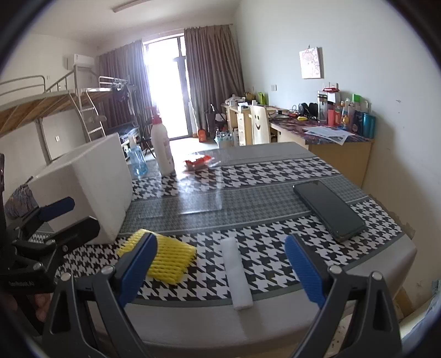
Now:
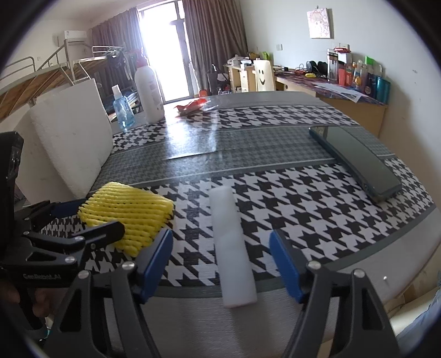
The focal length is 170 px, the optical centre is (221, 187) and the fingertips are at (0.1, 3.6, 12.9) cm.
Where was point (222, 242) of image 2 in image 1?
[230, 273]
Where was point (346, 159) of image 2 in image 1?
[318, 212]
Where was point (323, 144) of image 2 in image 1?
[303, 199]
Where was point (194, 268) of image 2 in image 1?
[213, 288]
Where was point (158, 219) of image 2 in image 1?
[186, 259]
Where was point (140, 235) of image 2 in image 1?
[174, 269]
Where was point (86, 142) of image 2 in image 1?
[115, 192]
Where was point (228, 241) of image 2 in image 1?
[234, 272]
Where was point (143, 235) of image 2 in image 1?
[176, 269]
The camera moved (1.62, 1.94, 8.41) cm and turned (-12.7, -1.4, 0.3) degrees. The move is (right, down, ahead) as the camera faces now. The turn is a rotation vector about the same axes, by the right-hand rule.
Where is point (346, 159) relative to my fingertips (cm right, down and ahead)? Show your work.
In image 1: (318, 212)
Lens distortion: too large to triangulate
Depth ≈ 16.6 cm
Right of the camera ≈ 15.6 cm
Down from the camera ≈ -3.5 cm
From the fingertips = (right, down, depth) − fingertips = (15.6, -3.5, 16.6) − (0.1, 3.6, 12.9) = (15.5, -7.1, 3.7) cm
If I closed now, would that point be between the fingertips? no
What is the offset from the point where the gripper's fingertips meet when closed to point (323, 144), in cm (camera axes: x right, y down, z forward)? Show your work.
In image 1: (303, 199)
Lens distortion: too large to triangulate
Depth ≈ 20.3 cm
Right of the camera ≈ 14.6 cm
Down from the camera ≈ -6.2 cm
From the fingertips = (right, down, depth) − fingertips = (14.6, -6.2, 20.3) − (0.1, 3.6, 12.9) = (14.5, -9.8, 7.4) cm
If I closed now, would that point be between the fingertips? no
